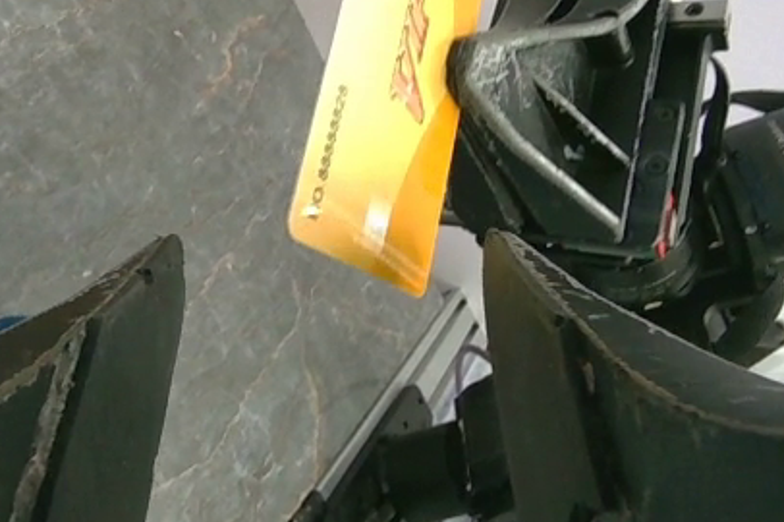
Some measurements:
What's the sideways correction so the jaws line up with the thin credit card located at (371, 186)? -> 8 mm to the right.
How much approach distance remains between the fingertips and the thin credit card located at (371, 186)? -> Approximately 8 mm.
